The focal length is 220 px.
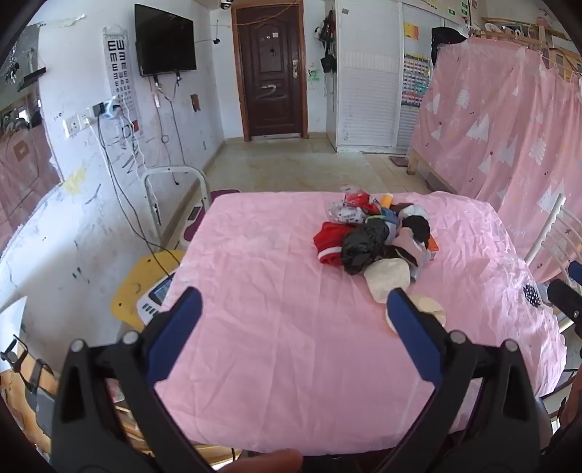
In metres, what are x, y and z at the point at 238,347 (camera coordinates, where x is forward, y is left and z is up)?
(0.193, 0.054, -0.114)

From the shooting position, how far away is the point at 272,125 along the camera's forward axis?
2881mm

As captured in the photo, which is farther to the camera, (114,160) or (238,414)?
(114,160)

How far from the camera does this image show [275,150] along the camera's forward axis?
2662 mm

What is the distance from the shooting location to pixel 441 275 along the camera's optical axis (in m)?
0.257

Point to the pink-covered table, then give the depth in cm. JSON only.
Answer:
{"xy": [276, 290], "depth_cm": 25.4}

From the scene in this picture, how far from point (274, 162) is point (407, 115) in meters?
1.725

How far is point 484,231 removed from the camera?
0.307 m

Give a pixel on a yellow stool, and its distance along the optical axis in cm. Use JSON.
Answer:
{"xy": [146, 280], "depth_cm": 64.9}

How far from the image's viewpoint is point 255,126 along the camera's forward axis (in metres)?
2.869

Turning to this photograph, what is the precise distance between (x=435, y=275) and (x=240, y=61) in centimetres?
310.6

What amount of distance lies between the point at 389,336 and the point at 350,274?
3.28 inches

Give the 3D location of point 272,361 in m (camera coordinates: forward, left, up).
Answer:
(0.183, 0.020, -0.122)

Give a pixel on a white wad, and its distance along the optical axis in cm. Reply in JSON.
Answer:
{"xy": [387, 278], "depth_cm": 22.0}

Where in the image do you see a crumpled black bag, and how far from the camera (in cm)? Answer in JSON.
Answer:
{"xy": [360, 244], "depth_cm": 23.6}

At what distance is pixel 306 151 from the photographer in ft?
8.477

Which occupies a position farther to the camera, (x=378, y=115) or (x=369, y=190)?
(x=378, y=115)

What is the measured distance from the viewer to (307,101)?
8.726 feet

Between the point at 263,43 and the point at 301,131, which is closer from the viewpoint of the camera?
the point at 263,43

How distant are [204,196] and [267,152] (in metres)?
2.130

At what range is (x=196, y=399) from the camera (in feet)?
0.477

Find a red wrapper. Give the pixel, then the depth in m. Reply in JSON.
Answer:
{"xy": [329, 242], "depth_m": 0.289}
